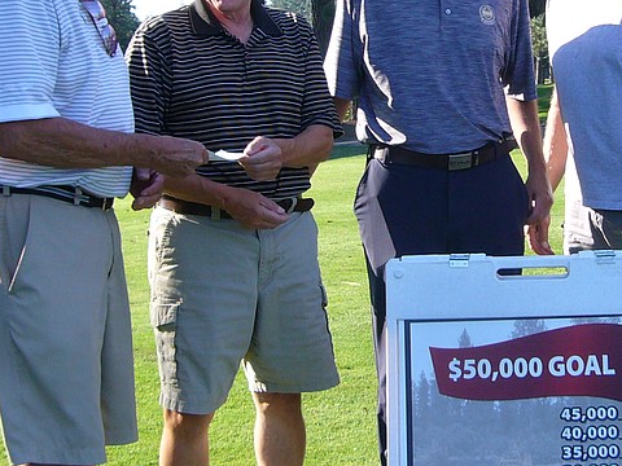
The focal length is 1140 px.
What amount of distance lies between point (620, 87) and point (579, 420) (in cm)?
145

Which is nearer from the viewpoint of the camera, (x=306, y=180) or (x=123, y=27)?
(x=306, y=180)

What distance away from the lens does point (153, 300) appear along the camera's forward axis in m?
3.68

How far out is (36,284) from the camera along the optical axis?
9.40 feet

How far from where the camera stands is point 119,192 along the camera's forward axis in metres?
3.11

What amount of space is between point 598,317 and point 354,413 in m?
2.71

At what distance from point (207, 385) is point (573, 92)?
1.60 m

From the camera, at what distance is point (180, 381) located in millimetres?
3556

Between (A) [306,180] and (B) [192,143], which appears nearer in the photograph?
(B) [192,143]

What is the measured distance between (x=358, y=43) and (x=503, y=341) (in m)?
1.50

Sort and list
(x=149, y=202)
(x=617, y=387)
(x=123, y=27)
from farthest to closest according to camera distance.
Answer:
(x=123, y=27), (x=149, y=202), (x=617, y=387)

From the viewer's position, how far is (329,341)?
3713mm

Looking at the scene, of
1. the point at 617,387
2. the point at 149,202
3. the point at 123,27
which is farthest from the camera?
the point at 123,27

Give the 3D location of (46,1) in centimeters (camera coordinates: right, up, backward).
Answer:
(-63, 56, -285)

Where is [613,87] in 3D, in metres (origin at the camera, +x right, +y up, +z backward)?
(1.04, 0.50, -3.80)

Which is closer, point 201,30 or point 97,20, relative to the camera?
point 97,20

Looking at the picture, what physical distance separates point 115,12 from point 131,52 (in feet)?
197

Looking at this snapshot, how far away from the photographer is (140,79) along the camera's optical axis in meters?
3.58

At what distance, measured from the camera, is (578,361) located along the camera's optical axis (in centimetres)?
278

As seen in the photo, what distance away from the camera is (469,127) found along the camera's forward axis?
148 inches

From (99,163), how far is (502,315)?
1060mm

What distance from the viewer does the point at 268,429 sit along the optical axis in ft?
12.3

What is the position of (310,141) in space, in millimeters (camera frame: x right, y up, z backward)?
(1, 288, -3612)
